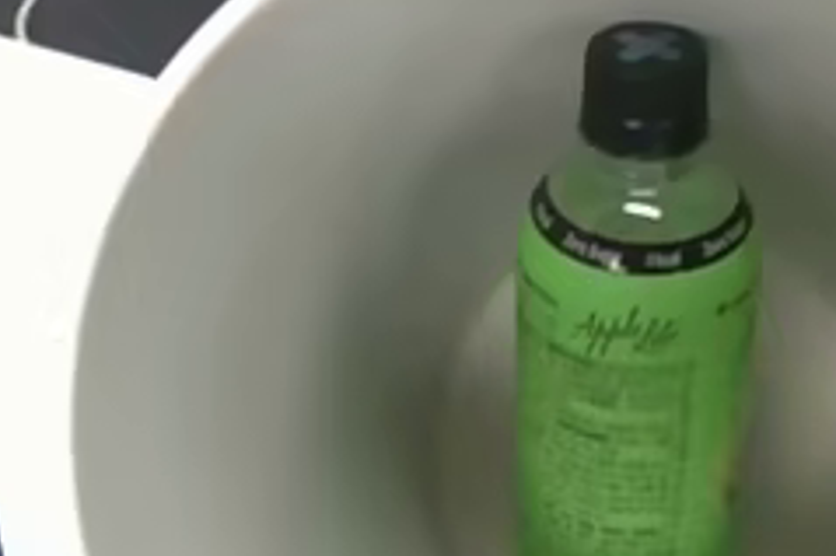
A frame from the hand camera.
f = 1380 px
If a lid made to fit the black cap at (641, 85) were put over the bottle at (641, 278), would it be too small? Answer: yes
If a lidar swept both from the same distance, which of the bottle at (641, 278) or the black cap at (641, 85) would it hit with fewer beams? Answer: the black cap
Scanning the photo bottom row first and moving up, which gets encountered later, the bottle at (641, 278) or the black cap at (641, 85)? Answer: the black cap
